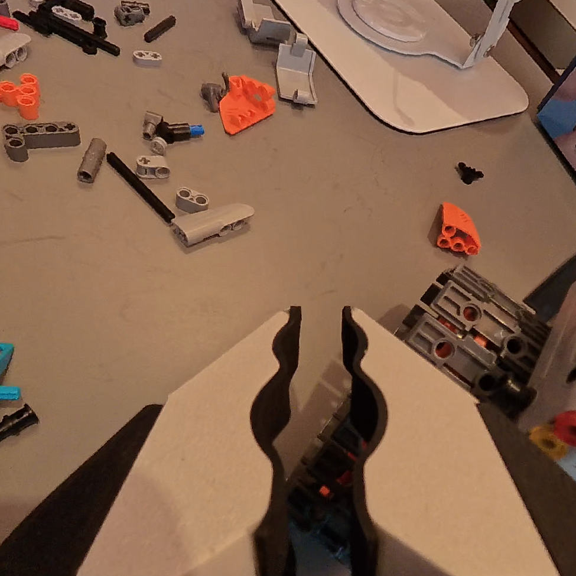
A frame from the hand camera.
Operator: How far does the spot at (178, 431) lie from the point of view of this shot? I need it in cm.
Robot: 8.6 cm
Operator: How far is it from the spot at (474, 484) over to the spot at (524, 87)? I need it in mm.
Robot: 438 mm
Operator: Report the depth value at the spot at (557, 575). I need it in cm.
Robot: 5.7 cm
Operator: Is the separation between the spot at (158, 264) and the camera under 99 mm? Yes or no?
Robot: no
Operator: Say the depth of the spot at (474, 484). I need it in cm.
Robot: 7.1 cm
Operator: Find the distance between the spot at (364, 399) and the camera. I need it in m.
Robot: 0.100 m
